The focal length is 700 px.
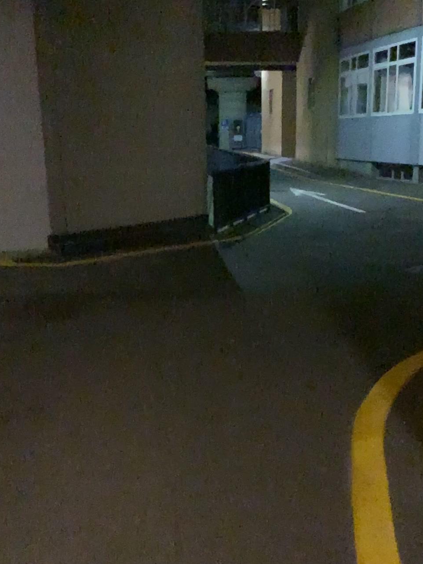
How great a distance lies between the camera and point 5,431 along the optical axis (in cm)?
358

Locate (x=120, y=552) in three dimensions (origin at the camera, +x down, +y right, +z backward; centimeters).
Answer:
(98, -33, -251)

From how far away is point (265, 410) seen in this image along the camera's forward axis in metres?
3.78

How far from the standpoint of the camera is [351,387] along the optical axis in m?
4.07

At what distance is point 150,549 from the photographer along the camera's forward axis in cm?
253

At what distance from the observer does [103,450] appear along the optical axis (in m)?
3.33

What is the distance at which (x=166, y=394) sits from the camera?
404 cm

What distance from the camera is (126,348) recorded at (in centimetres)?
488

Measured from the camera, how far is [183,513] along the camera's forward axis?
9.11 feet

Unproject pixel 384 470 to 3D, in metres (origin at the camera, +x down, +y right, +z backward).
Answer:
(0.84, 0.77, -3.06)

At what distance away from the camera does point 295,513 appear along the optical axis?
2.76m
